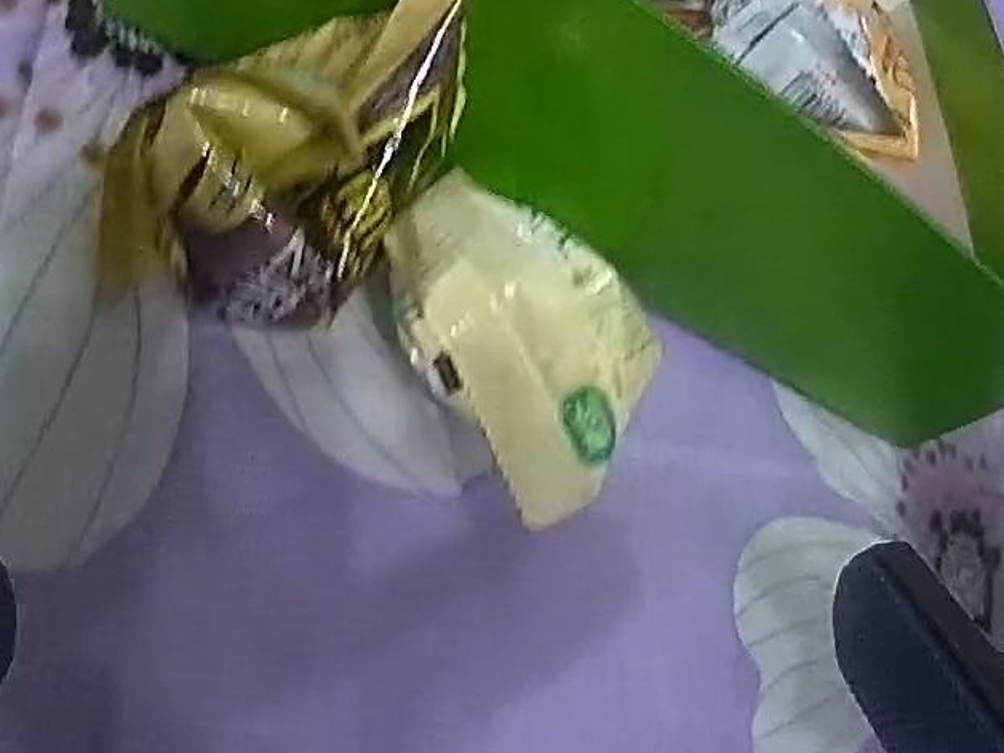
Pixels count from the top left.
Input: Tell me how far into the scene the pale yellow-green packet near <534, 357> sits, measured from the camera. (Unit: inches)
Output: Roughly 7.0 in.
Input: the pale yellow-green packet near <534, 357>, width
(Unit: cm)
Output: Roughly 4.0 cm.
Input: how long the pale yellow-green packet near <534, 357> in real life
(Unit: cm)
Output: Roughly 5.7 cm.
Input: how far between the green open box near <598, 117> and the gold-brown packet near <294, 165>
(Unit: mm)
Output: Roughly 67 mm.
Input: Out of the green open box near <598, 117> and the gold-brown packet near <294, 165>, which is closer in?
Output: The gold-brown packet.
